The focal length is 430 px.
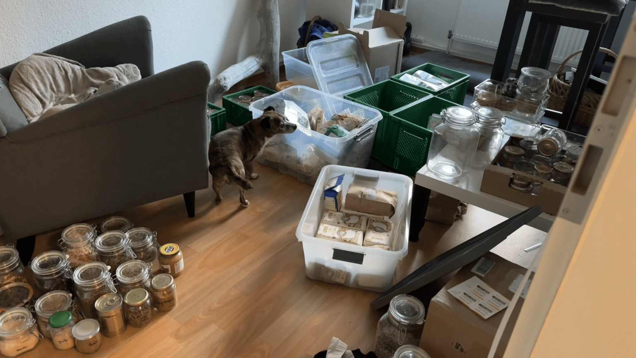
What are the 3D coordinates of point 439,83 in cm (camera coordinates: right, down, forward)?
(81, -64, 288)

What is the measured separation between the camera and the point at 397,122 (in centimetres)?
232

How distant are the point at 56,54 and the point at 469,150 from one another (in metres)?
1.95

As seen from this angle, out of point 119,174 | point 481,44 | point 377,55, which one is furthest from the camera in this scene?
point 481,44

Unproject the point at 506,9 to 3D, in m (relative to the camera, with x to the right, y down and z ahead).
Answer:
(1.67, -1.50, 3.83)

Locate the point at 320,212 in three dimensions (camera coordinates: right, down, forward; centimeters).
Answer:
(1, 14, 184)

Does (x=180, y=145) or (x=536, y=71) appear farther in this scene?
(x=536, y=71)

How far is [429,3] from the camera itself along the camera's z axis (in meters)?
4.30

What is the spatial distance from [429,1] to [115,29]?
3168mm

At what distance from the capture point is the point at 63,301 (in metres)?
1.46

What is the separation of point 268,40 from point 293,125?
4.32 feet

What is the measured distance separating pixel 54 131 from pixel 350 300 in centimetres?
123

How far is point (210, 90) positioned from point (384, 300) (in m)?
1.93

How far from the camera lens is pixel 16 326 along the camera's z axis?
1393mm

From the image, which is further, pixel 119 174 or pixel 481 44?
pixel 481 44

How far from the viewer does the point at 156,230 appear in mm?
1974

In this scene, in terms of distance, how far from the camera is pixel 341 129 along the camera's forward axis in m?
2.21

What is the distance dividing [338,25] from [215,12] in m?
0.98

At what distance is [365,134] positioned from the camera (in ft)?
7.34

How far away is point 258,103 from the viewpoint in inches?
97.0

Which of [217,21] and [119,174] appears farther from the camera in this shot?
[217,21]

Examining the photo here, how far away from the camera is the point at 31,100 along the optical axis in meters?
1.82

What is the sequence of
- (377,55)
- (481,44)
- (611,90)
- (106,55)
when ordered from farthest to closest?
(481,44) → (377,55) → (106,55) → (611,90)
